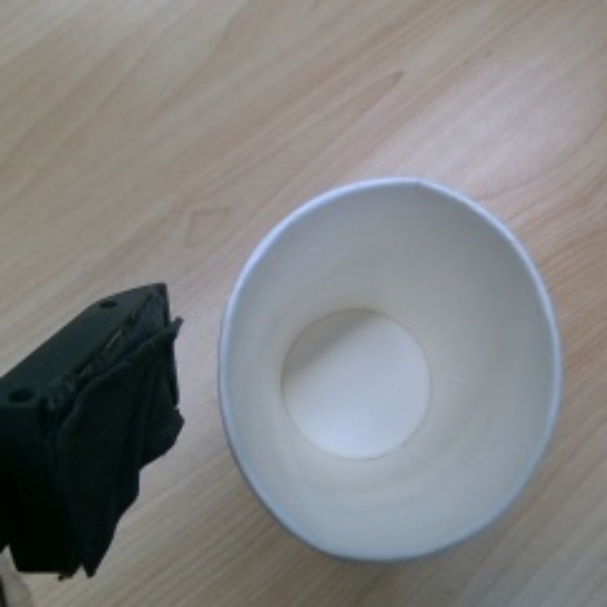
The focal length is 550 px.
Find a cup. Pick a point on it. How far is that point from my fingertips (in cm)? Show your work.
Where the fingertips would meet: pixel (398, 339), depth ≈ 11.4 cm
Cup: pixel (390, 352), depth ≈ 20.4 cm
Forward = object depth - fingertip depth = 20.4 - 11.4 = 9.0 cm
Right of the fingertips ≈ 0.5 cm
Down from the fingertips ≈ 1.1 cm
Total distance = sqrt(forward^2 + right^2 + down^2) = sqrt(9.0^2 + 0.5^2 + 1.1^2) = 9.1 cm
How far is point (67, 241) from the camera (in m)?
0.205
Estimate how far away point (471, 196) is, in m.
0.219
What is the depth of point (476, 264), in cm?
13.1
